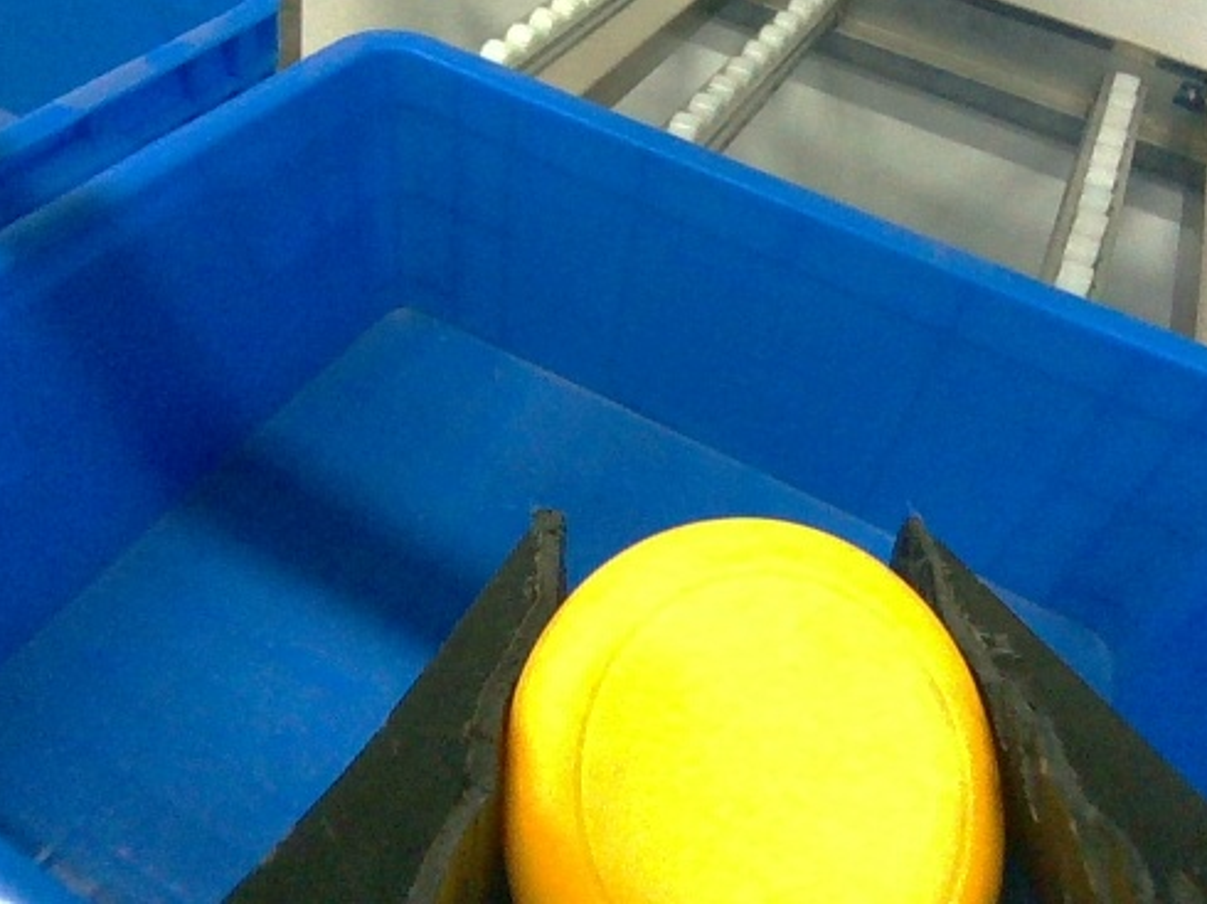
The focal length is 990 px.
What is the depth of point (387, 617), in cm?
41.6
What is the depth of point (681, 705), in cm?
7.1
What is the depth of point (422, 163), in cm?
46.1
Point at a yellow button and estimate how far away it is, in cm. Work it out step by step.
Pixel: (757, 732)
Edges: (511, 710), (984, 710)
Apparent size = 984 - 511 = 473 px
Actual size ~ 3.5 cm
Distance = focal length * actual size / apparent size = 990 * 3.5 / 473 = 7.3 cm
